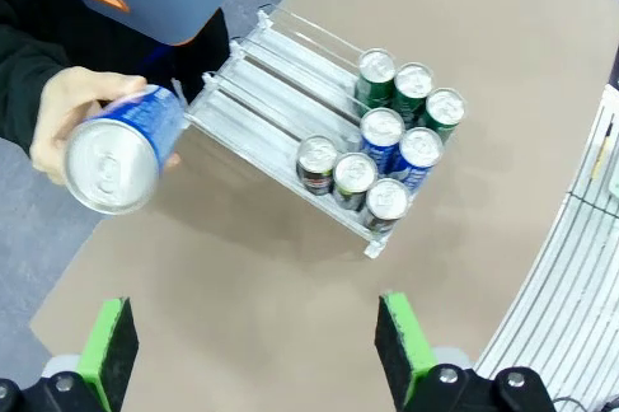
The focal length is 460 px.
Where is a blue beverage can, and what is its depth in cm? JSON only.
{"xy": [421, 145], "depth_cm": 53.5}
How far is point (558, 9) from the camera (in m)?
0.723
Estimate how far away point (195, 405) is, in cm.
60.4
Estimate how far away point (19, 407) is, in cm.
8.3
